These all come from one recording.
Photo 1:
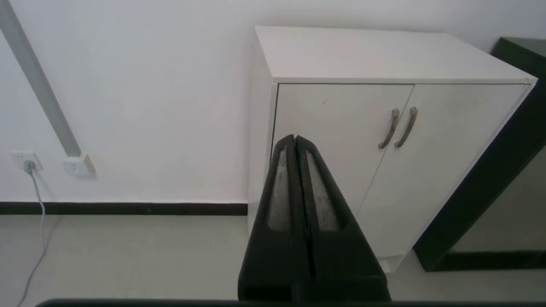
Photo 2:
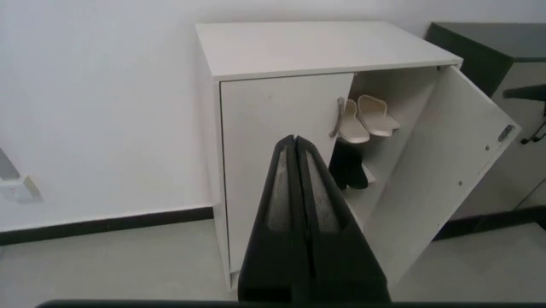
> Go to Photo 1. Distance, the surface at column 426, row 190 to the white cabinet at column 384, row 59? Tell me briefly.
Around 307 millimetres, point to point.
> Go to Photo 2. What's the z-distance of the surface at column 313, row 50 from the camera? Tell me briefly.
435 millimetres or so.
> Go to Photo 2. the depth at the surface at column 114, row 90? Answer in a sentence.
I'd say 585 millimetres.
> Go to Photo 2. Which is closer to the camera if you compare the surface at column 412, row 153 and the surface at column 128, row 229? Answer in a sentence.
The surface at column 412, row 153 is closer to the camera.
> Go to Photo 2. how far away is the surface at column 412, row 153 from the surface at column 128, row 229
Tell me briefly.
About 814 millimetres, straight-line.
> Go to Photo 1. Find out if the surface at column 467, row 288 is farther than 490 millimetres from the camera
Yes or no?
yes
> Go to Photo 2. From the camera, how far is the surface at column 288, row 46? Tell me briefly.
Estimated at 440 millimetres.
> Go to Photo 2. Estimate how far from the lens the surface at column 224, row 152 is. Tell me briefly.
411 millimetres, roughly.
